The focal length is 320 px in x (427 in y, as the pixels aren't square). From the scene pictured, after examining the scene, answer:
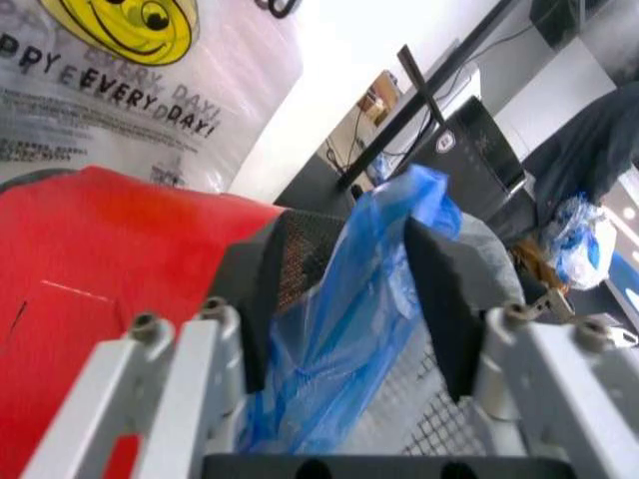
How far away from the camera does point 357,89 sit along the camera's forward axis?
2.171 ft

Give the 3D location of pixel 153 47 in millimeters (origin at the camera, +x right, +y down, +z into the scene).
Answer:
(-149, -133, 295)

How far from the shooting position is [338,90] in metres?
0.625

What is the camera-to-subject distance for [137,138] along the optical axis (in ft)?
1.108

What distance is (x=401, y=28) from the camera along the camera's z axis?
604 mm

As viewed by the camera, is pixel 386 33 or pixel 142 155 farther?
pixel 386 33

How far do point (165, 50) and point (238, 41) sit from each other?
7.0cm

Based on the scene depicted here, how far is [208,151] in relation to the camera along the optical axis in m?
0.389

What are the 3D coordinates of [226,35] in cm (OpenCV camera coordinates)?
(-9.1, -15.4, 32.4)

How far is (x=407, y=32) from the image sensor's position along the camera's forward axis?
62.8 cm

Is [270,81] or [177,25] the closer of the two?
[177,25]

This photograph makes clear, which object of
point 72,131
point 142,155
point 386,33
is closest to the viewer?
point 72,131

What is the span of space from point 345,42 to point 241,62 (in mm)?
254

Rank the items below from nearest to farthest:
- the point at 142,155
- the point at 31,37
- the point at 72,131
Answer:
the point at 31,37 → the point at 72,131 → the point at 142,155

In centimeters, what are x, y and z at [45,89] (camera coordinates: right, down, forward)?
(-22.0, -9.2, 26.2)

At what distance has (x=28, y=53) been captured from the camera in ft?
0.797

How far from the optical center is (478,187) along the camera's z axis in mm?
731

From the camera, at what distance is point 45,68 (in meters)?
0.254

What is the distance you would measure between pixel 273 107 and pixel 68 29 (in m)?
0.195

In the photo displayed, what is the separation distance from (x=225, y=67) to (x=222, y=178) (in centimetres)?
10.9

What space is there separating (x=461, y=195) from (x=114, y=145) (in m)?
0.677

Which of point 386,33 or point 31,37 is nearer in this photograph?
point 31,37

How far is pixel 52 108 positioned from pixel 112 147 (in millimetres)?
57
